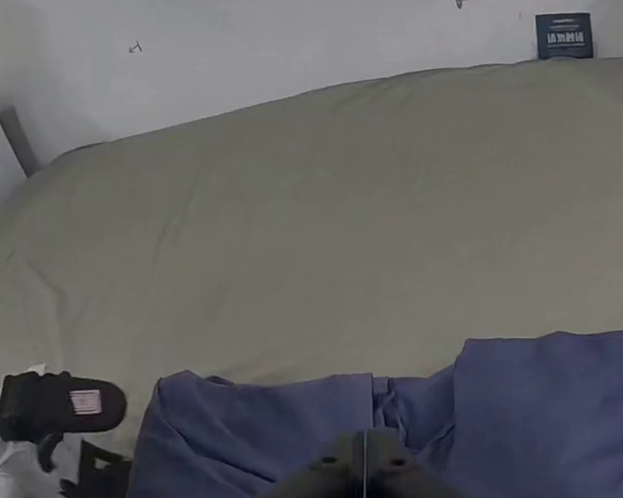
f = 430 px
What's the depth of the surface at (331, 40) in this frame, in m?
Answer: 1.121 meters.
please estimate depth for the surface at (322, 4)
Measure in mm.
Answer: 1064 millimeters.
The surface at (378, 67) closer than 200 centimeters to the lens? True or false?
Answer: True.
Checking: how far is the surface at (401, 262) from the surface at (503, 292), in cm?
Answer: 11.9 centimeters.
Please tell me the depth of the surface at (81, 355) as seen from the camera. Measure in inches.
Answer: 18.8 inches.
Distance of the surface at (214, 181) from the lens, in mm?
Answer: 779 millimeters.
